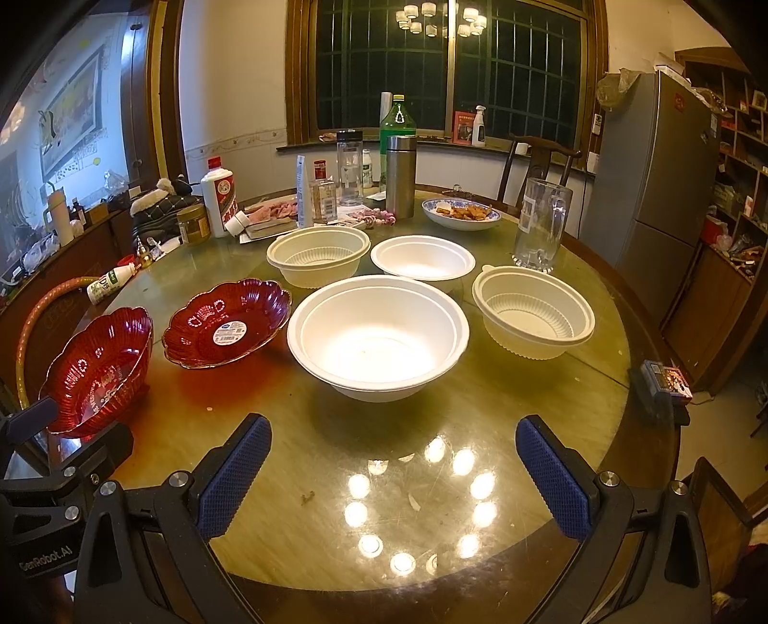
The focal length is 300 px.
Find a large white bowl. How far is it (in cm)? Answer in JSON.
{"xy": [379, 331], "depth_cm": 33.2}
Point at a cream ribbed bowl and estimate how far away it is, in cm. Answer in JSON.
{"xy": [319, 255], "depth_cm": 46.0}
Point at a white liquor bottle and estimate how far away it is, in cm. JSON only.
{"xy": [219, 195], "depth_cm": 51.6}
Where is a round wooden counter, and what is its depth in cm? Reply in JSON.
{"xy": [600, 384], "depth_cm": 31.0}
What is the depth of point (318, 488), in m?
0.22
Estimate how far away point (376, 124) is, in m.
1.44
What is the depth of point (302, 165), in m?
0.47
